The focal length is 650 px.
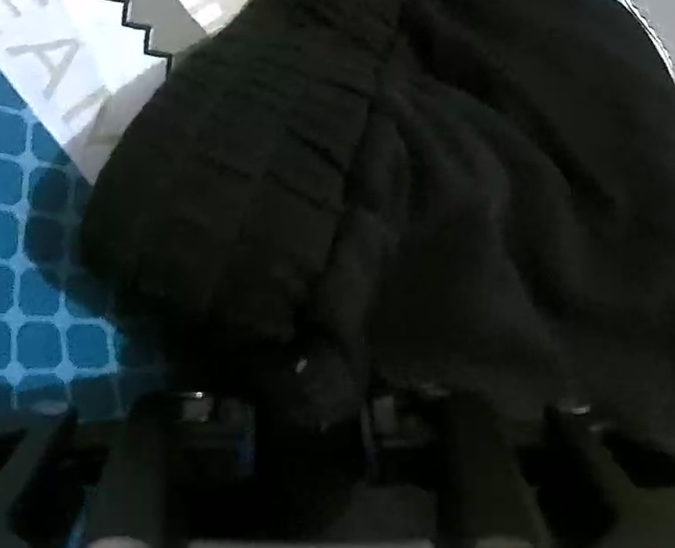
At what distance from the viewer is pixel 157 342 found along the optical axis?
14.9cm

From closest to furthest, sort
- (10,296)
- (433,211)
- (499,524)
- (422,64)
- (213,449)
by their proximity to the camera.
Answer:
(499,524), (213,449), (10,296), (433,211), (422,64)

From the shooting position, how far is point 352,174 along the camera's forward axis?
0.498ft

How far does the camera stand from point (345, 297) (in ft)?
0.449

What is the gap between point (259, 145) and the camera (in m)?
0.143

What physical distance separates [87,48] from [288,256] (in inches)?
2.95

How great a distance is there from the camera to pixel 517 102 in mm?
193

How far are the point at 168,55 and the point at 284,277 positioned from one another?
7.4 centimetres

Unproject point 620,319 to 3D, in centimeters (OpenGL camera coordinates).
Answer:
(8.7, -1.5, -19.0)

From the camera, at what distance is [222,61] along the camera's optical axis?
5.92 inches

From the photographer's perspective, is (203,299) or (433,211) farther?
(433,211)

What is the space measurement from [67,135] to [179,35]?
0.149ft

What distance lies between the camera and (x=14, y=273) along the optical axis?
5.10 inches

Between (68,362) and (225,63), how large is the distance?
7.9 centimetres

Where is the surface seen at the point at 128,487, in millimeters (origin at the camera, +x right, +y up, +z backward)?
(-25, -26, -73)

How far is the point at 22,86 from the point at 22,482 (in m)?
0.101

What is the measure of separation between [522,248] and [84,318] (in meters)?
0.118

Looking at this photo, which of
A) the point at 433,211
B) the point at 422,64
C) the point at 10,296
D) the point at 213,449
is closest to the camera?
the point at 213,449

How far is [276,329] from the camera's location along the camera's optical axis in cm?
13.0

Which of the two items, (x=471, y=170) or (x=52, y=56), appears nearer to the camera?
(x=52, y=56)

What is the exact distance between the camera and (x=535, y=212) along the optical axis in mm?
182

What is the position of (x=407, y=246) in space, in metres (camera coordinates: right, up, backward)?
(0.017, 0.007, -0.162)

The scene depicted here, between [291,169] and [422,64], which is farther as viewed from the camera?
[422,64]
